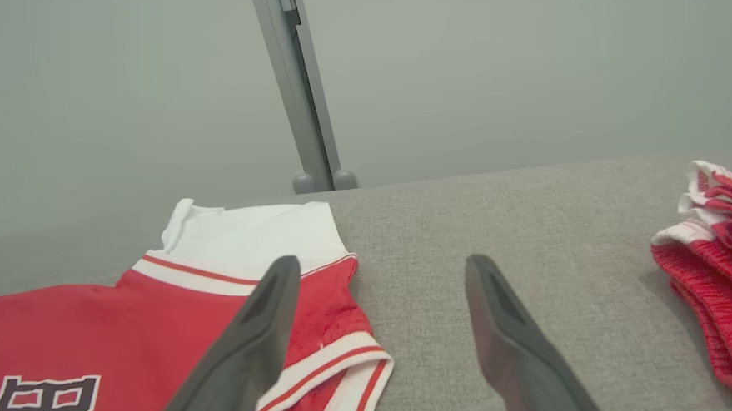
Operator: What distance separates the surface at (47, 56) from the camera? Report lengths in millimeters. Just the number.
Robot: 657
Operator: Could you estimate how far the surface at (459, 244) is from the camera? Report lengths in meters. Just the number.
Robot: 0.271
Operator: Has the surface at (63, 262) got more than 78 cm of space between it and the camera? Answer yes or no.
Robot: No.
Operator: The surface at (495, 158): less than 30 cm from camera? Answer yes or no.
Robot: No.
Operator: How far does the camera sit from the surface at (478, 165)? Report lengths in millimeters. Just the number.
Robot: 686
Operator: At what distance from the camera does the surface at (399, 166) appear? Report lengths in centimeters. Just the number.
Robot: 70.2
